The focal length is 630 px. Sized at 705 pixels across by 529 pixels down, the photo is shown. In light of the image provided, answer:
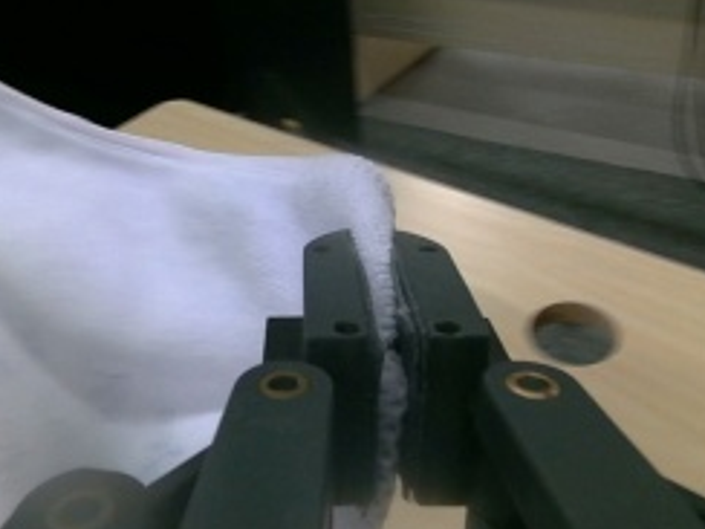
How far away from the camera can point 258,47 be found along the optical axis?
1422 millimetres

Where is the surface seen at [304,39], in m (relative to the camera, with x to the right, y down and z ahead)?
(-0.108, -0.505, 1.386)

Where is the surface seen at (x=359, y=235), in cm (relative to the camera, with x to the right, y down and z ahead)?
(0.1, -0.5, 10.8)

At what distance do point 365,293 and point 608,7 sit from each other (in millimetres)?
1495

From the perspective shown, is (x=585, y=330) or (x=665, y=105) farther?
(x=665, y=105)

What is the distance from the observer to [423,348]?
0.08 m

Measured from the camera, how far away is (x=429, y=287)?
3.48 inches

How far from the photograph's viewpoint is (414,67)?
212.4 cm

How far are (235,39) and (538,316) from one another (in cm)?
122.6

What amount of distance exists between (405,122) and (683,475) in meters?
1.66

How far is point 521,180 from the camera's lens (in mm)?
1570

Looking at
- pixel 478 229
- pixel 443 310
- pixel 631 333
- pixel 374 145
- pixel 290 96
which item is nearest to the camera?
pixel 443 310

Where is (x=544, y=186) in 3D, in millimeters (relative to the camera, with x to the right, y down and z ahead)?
(459, -189, 1533)

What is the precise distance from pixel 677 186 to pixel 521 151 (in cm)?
37.8

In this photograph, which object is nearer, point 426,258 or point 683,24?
point 426,258

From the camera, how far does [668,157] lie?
1516mm

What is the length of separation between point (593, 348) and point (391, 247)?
298mm

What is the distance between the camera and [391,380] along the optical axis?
0.278 ft

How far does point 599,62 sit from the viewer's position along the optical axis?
1.46 metres

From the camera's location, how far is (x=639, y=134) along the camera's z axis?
1603 millimetres

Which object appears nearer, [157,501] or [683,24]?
[157,501]

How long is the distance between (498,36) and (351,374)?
1.64 m

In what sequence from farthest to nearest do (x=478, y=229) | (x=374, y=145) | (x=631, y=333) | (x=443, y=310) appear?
1. (x=374, y=145)
2. (x=478, y=229)
3. (x=631, y=333)
4. (x=443, y=310)
